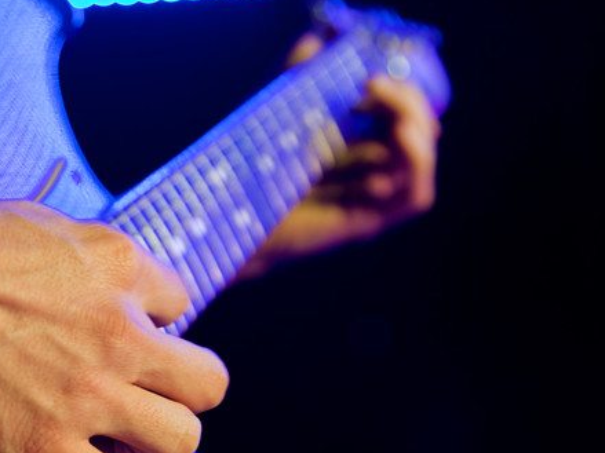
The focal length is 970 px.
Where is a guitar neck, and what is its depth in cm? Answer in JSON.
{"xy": [263, 160], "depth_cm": 50.0}
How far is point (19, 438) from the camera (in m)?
0.291
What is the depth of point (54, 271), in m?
0.298
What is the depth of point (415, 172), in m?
0.626
